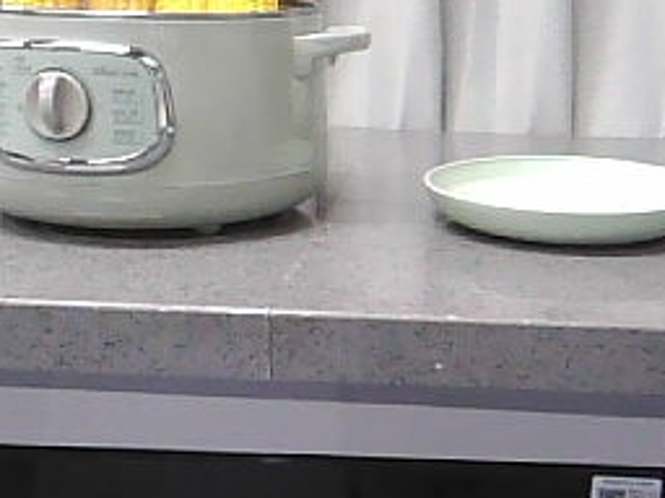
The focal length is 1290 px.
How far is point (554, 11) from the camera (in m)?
1.230
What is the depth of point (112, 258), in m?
0.772
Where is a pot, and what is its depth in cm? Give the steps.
Position in the image: (94, 120)
Opposite edges: (139, 225), (143, 13)
Span in pixels = sqrt((143 - 139)^2 + (225 - 13)^2) = 212 px
Actual span: about 12.4 cm
Depth = focal length * actual span / span in pixels = 1290 * 12.4 / 212 = 75.5 cm
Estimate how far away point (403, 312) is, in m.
0.693
